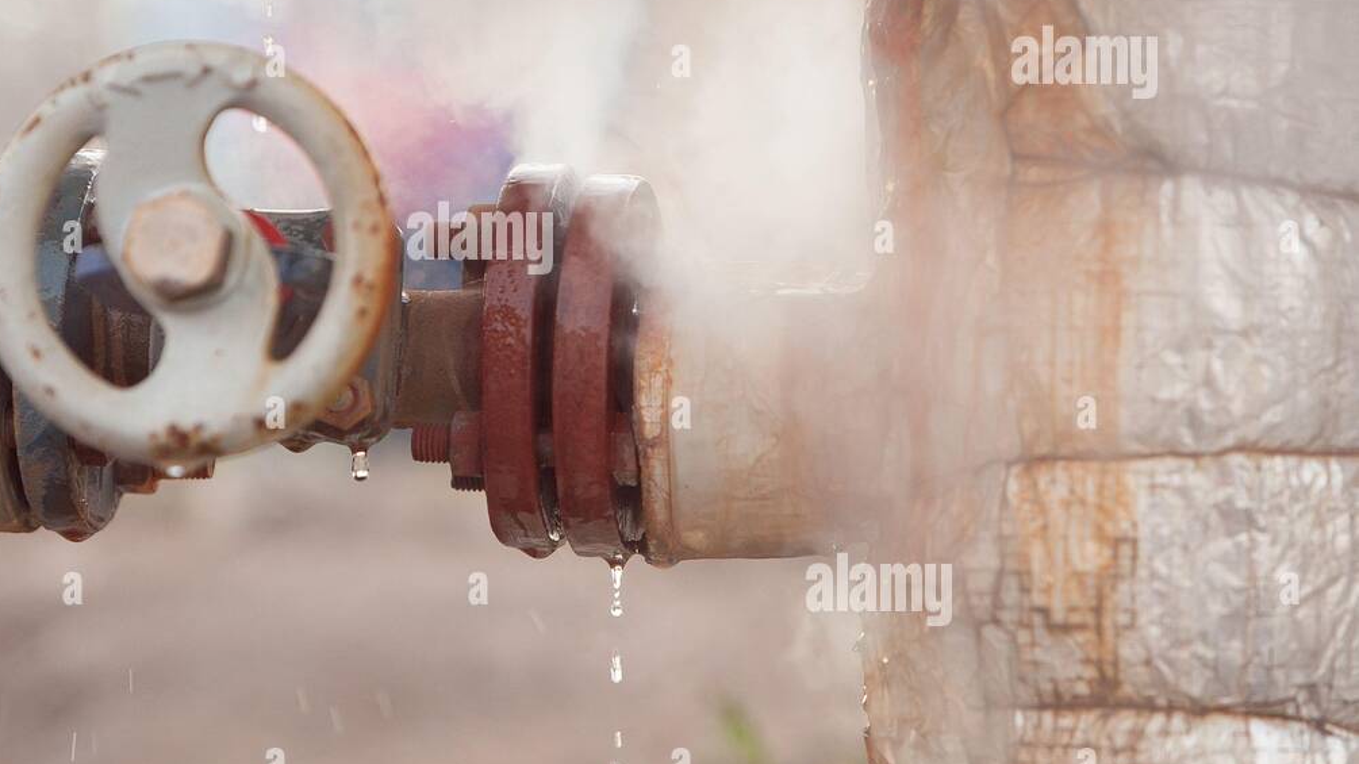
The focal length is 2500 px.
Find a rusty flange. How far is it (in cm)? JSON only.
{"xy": [519, 368], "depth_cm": 80.1}
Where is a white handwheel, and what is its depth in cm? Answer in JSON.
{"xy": [183, 257], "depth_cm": 68.4}
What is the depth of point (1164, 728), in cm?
73.4
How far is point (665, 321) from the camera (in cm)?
80.7
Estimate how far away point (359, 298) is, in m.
0.70
